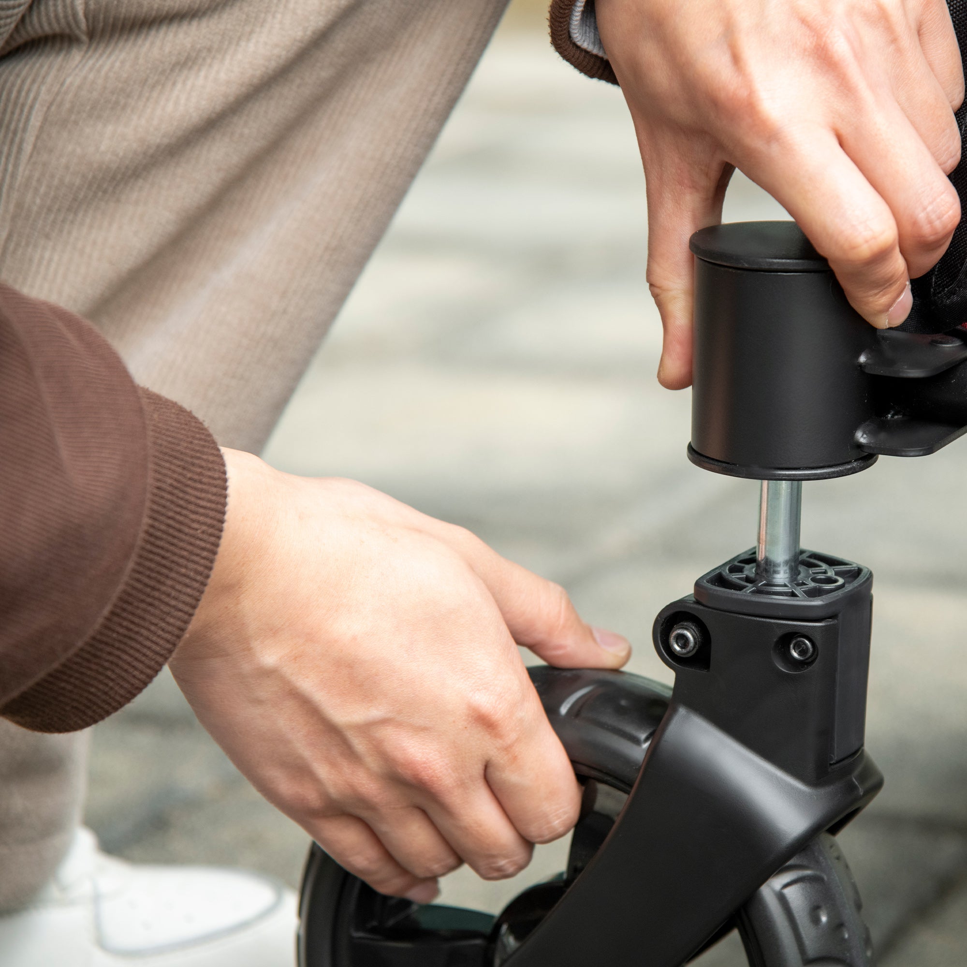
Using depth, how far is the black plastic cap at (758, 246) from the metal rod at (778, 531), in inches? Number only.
3.3

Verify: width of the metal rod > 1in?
no

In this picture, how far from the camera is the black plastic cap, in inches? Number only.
20.3

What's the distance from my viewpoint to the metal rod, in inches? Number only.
21.4

